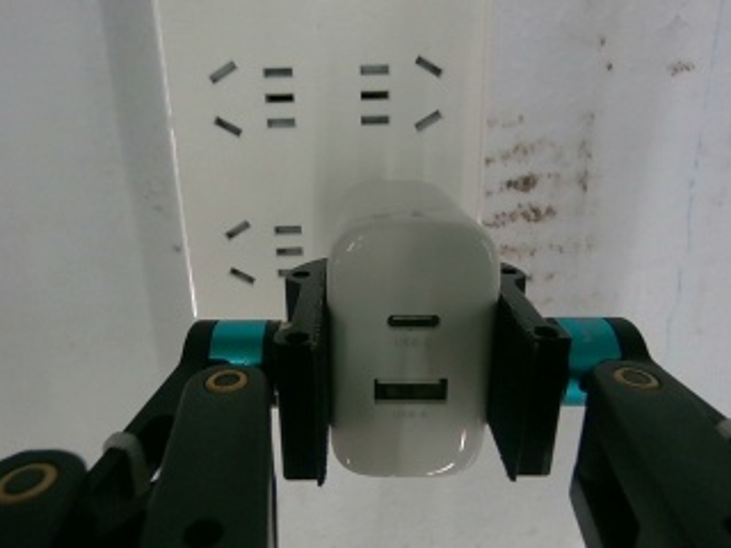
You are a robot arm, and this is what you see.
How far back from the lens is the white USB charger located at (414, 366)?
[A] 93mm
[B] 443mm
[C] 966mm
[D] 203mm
[A] 93mm
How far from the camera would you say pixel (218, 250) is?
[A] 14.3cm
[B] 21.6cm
[A] 14.3cm
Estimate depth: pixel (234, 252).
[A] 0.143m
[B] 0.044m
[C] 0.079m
[A] 0.143m
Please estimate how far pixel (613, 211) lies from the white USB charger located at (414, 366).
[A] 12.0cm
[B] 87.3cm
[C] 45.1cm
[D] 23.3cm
[A] 12.0cm
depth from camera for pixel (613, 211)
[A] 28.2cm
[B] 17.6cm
[B] 17.6cm
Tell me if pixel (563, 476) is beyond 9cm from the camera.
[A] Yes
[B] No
[A] Yes
